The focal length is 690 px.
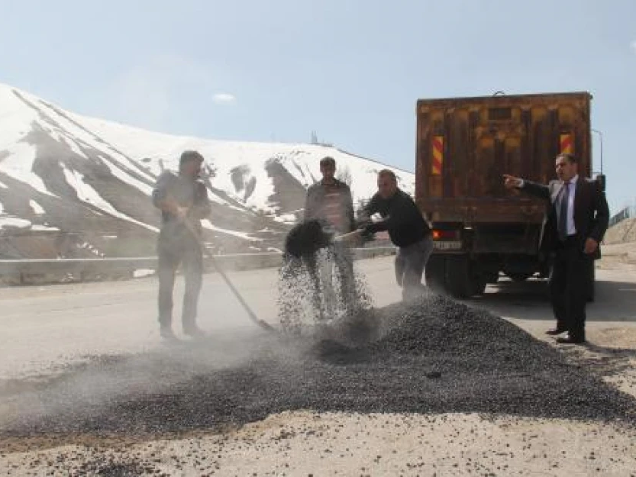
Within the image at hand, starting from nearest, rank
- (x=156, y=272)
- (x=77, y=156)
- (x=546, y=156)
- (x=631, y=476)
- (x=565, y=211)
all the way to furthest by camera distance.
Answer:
(x=631, y=476)
(x=565, y=211)
(x=546, y=156)
(x=156, y=272)
(x=77, y=156)

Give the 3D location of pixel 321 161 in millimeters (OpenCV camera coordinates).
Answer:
(31, -782, 7004)

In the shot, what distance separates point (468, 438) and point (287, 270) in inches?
146

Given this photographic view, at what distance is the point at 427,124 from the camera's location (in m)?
10.4

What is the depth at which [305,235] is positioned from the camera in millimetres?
6855

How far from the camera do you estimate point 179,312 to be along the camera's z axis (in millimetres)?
8960

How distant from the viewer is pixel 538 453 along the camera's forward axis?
319 centimetres

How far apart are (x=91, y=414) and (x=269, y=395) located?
1037mm

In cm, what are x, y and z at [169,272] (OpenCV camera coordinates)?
(-149, 34, 689)

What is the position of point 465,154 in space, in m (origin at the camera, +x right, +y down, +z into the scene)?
(2.17, -1.24, 10.18)

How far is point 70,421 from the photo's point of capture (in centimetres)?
369

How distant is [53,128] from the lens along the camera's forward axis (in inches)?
2031

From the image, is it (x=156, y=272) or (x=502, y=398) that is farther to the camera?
(x=156, y=272)

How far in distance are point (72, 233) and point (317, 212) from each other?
59.2 ft

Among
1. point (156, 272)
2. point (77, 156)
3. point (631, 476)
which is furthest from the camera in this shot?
point (77, 156)

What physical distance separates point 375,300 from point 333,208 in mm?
3713

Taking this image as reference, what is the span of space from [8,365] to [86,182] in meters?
36.8

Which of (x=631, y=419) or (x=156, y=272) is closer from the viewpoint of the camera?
(x=631, y=419)

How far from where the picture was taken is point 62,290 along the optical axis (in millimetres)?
12732

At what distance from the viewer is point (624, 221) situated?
59921mm

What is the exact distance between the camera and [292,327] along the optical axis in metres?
6.59

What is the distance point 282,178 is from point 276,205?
9540 millimetres
